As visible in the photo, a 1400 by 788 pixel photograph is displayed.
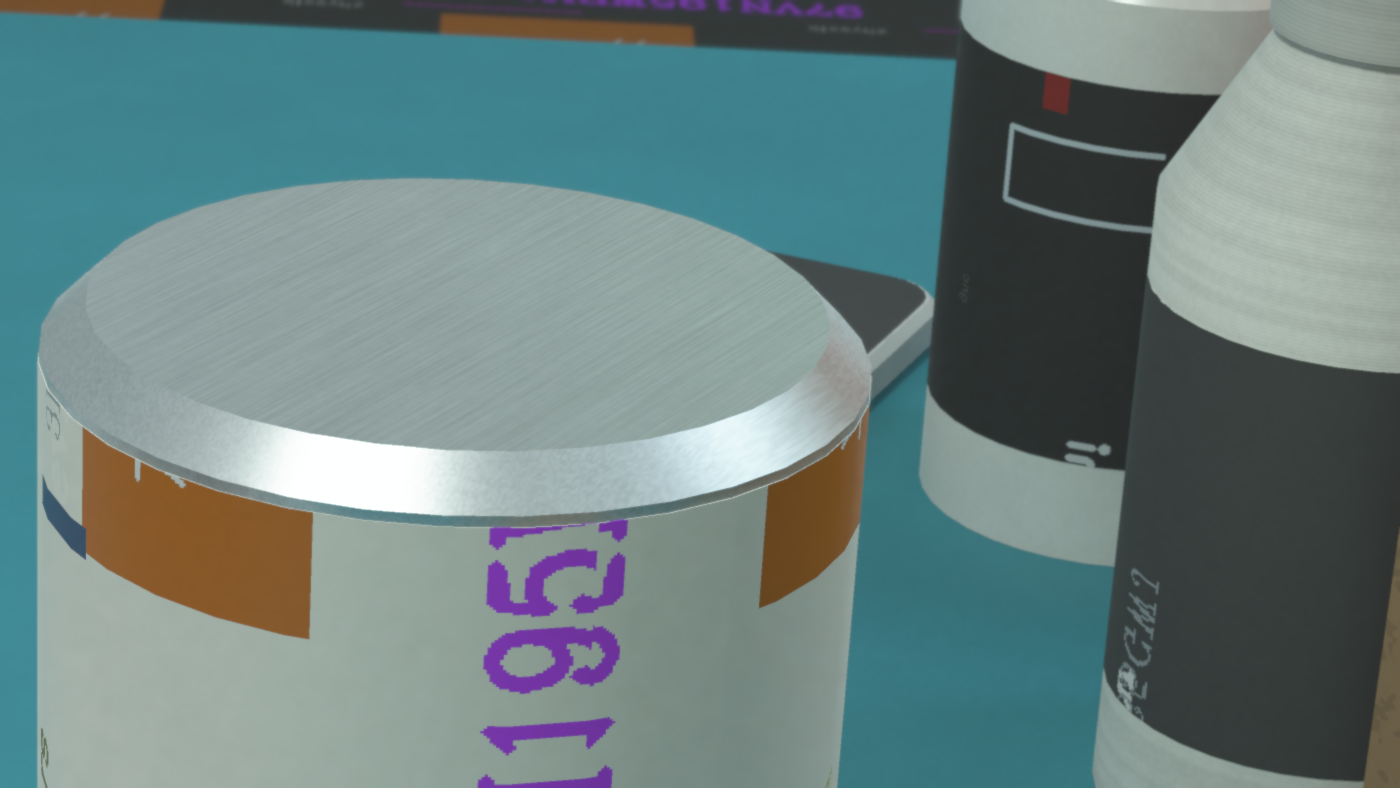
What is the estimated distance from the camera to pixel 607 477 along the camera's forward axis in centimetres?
33.5

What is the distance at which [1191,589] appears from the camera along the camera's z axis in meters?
0.496

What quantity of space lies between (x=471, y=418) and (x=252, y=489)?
0.064 ft

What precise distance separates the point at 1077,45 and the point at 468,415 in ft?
0.777

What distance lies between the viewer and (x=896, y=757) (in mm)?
527

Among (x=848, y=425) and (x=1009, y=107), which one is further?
(x=1009, y=107)

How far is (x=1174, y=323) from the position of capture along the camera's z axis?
49.0 centimetres

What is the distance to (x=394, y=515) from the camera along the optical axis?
13.03 inches

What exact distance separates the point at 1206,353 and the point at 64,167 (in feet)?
0.944

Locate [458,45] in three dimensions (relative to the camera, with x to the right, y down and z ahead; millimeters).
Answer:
(-47, -68, 793)

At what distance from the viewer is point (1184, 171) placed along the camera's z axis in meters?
0.491

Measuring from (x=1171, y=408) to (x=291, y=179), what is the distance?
0.854 feet

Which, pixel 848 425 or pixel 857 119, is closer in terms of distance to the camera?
pixel 848 425

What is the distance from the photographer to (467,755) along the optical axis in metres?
0.339

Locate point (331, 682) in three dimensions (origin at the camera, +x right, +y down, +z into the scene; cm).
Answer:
(-3.0, 2.4, 33.7)

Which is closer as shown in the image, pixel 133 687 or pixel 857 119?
pixel 133 687

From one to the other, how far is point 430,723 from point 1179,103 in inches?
9.75

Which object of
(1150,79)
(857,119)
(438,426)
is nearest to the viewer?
(438,426)

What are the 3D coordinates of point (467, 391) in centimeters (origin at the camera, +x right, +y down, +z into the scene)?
(-2.0, 0.0, 34.5)

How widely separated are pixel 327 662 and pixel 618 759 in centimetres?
2.6

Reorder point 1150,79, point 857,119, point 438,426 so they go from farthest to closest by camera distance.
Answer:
1. point 857,119
2. point 1150,79
3. point 438,426

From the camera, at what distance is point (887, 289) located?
2.168 feet

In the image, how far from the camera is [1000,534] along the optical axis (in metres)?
0.591
